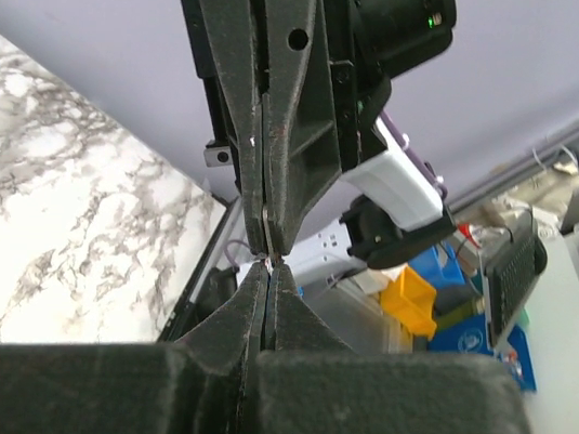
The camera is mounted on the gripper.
Q1. Compared with the keys seen at <266, 228>, is the point at <180, 179> closer to the camera? (yes/no)
A1. No

Q2. Can you tell how far the point at <457, 323> is from the camera (inches)? A rough figure will do.
A2. 101 in

Q3. Give me the range from the camera to the point at <433, 278>. (in inches) A rough figure will do.
A3. 49 in

Q4. From the camera's point of view, how much farther is the point at <312, 289> than the point at <482, 63> (inches)? A rough figure will do.
A4. 12 in

Q5. Compare the depth of the point at <91, 27> and the point at <543, 385>; which is closer to the camera?
A5. The point at <91, 27>

